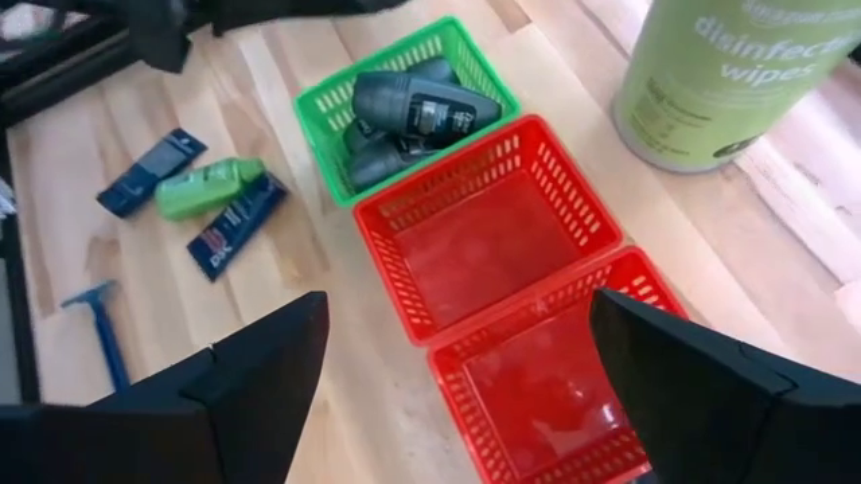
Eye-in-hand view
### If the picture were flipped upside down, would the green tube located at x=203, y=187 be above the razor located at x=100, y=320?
No.

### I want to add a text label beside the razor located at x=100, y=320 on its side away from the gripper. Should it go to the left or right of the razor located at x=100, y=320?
Left.

